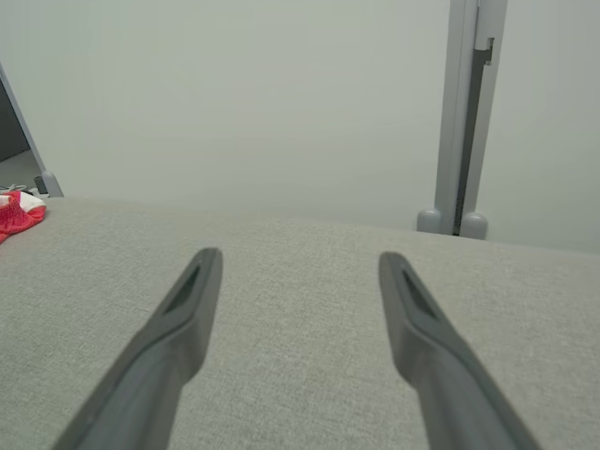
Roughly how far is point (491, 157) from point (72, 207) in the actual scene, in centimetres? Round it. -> I get 60 centimetres.
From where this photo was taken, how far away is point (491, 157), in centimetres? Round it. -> Close to 58 centimetres.
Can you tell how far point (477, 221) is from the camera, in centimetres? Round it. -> It's about 63 centimetres away.
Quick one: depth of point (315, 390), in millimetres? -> I'd say 228 millimetres.
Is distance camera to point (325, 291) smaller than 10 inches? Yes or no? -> no
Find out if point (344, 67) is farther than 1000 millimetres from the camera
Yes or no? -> no
